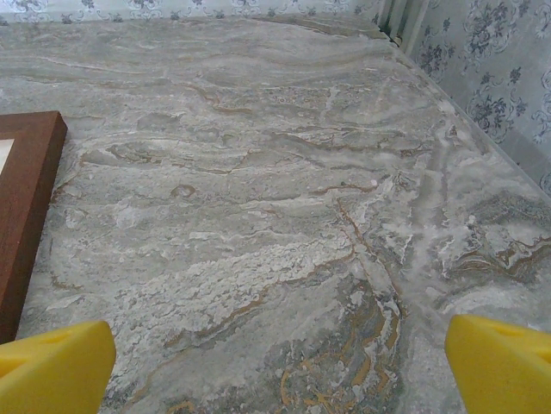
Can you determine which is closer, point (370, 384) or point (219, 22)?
point (370, 384)

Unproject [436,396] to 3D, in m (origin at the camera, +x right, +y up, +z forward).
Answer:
(0.069, -0.081, 0.142)

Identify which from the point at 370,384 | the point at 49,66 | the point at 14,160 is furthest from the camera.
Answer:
the point at 49,66

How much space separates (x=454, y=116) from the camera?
0.923 ft

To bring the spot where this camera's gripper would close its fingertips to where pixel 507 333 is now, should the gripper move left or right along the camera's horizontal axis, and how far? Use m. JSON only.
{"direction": "right", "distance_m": 0.053}

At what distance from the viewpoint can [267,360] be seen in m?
0.148

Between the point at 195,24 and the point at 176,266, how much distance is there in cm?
30.7

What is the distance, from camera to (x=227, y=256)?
18.1 cm

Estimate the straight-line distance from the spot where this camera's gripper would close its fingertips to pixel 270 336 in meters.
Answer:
0.066

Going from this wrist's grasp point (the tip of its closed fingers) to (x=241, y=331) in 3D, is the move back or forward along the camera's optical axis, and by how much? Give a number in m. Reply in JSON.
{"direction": "forward", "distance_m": 0.062}

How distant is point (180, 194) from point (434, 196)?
6.43 inches

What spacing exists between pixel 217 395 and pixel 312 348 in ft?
0.150

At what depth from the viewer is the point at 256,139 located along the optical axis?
0.247 metres

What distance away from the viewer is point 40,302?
0.521ft

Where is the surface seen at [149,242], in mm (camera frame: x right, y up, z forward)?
(-70, -19, 184)

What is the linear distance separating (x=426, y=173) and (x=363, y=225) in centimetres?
7.1

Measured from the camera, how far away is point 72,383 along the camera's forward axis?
77 millimetres

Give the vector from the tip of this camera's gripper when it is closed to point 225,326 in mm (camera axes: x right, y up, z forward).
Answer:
(-25, -20, 64)

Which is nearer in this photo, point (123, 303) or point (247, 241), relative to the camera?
point (123, 303)

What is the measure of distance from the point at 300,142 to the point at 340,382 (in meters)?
0.161

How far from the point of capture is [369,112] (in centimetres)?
27.8

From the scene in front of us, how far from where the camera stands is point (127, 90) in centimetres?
27.8

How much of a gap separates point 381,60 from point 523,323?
271 millimetres

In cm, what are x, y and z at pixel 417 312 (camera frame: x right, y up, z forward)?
(7.0, -5.2, 16.6)

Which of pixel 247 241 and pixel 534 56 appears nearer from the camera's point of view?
pixel 247 241

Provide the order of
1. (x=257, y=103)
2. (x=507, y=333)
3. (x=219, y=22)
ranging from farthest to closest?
(x=219, y=22)
(x=257, y=103)
(x=507, y=333)

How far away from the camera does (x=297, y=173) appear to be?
0.226 metres
